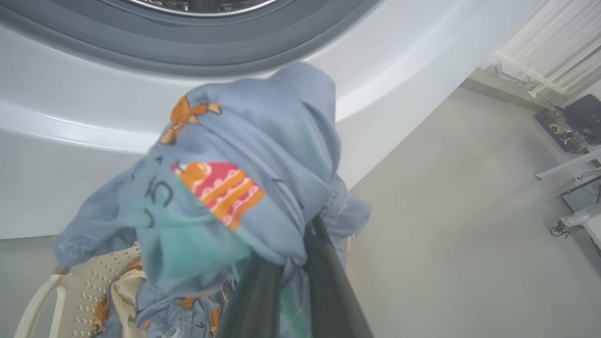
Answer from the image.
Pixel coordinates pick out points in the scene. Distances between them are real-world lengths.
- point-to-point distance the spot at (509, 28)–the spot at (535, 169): 145.4 centimeters.
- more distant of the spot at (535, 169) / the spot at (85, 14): The spot at (535, 169).
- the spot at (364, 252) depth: 52.9 centimeters.
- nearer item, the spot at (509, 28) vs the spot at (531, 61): The spot at (509, 28).
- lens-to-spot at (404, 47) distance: 21.5 centimeters.
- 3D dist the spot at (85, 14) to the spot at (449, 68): 31.7 centimeters.
